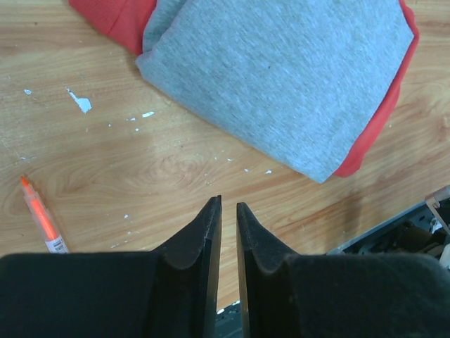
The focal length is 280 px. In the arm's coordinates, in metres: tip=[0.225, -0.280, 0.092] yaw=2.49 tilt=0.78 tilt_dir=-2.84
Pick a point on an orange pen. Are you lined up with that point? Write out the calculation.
Orange pen: pixel (53, 239)
Going straight down, the gripper lands at: (178, 170)
Offset right in the image ≈ -0.090 m
Offset up in the image ≈ -0.034 m
Image right, in the arm's axes = (cos(yaw), sin(yaw)) = (cos(2.49), sin(2.49)) = (-0.795, 0.606)
Image up, in the arm's axes = (-sin(yaw), cos(yaw)) = (-0.606, -0.795)
Move = offset right * image right + offset up * image up = -0.090 * (-0.795, 0.606) + (-0.034) * (-0.606, -0.795) = (0.092, -0.028) m
Goal = tip + move = (0.225, -0.280) + (0.092, -0.028) = (0.317, -0.308) m
Distance to move = sqrt(0.092^2 + (-0.028)^2) = 0.096 m
Lined up (within 0.02 m)? 0.096 >= 0.02, so no
